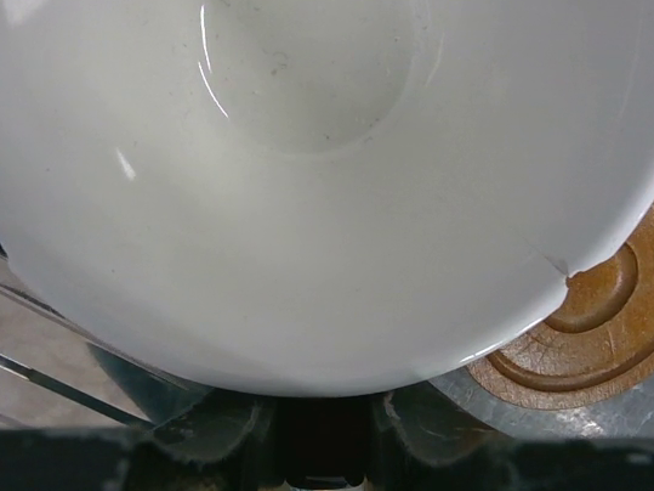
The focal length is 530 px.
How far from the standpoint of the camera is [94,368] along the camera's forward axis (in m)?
0.186

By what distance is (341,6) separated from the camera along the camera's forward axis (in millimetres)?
130

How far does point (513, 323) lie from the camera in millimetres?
84

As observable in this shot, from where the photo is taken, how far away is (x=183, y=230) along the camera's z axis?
0.340ft

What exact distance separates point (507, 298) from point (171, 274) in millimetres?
59

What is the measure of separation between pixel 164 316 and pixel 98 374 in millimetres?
118

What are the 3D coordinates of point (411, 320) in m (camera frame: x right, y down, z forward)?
(0.015, 0.013, 0.090)

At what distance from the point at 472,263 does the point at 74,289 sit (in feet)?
0.219

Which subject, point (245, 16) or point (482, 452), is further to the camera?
point (245, 16)

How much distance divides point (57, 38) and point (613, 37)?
3.87 inches

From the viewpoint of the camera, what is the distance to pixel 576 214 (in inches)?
3.36

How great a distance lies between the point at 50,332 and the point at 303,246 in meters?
0.118

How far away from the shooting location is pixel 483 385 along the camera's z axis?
20.2 cm

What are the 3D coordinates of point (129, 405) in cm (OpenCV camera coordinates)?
(-7.4, 6.0, 19.3)

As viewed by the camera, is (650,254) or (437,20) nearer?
(437,20)

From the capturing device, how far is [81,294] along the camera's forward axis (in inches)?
3.27

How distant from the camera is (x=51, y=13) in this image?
0.099 metres

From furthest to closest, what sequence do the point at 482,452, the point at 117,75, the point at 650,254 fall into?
the point at 650,254 → the point at 117,75 → the point at 482,452

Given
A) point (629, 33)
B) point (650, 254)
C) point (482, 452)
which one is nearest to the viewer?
point (482, 452)

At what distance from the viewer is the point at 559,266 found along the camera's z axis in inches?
3.32

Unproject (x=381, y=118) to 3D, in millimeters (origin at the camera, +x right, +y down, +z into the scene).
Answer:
(14, -31, 131)

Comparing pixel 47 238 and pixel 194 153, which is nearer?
pixel 47 238

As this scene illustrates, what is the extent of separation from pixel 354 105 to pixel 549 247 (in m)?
0.065
